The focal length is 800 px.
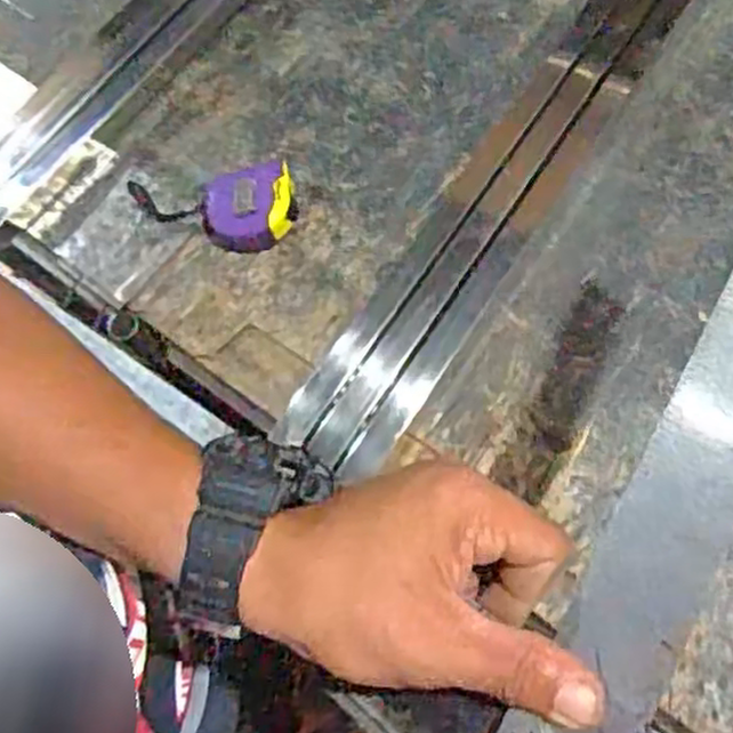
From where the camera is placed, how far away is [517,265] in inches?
25.52

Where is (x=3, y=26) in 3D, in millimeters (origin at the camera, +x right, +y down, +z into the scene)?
(-359, -342, 818)

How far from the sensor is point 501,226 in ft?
2.12

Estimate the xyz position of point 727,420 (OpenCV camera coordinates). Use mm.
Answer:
(135, 21, 288)

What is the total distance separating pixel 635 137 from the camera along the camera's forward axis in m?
0.67

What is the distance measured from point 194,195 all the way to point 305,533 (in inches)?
18.72

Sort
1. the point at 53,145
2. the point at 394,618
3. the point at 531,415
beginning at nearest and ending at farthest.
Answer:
the point at 394,618, the point at 531,415, the point at 53,145

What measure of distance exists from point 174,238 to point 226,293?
0.08 meters

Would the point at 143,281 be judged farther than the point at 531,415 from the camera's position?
Yes

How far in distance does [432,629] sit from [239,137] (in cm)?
56.4

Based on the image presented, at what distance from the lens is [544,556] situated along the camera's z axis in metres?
0.31

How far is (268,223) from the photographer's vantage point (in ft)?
2.22

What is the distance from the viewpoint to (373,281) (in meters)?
0.66

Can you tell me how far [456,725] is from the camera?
0.32m

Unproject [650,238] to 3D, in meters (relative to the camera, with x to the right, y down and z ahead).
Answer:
(0.240, -0.108, 0.641)

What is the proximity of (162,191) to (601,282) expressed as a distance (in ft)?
1.29

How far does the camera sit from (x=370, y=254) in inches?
26.51

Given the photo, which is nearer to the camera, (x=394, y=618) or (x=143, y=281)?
(x=394, y=618)

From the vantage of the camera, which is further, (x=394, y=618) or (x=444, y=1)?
(x=444, y=1)

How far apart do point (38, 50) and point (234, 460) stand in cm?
65.4

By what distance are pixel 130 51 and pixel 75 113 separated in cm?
8.6

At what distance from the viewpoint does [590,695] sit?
0.926 ft

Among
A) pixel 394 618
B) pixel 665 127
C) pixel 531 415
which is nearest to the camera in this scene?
pixel 394 618
